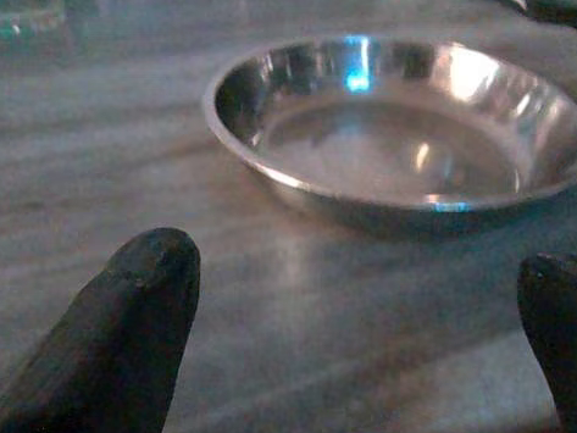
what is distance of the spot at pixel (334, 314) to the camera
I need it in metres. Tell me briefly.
The spot at pixel (334, 314) is at a depth of 0.143 m.
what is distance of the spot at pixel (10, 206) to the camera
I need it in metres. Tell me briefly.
The spot at pixel (10, 206) is at a depth of 0.187 m.
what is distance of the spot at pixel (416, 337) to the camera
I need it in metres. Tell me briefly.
The spot at pixel (416, 337) is at a depth of 0.135 m.
